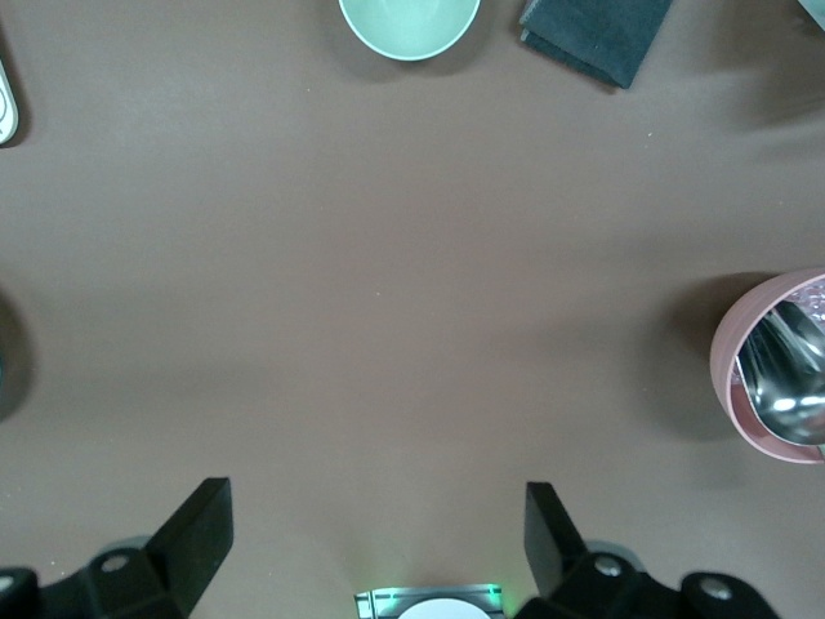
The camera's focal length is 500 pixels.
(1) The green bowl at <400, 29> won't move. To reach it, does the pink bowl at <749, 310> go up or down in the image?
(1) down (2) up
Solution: (2) up
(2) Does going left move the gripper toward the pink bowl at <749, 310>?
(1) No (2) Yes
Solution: (1) No
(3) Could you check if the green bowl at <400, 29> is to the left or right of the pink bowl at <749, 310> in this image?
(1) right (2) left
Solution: (2) left
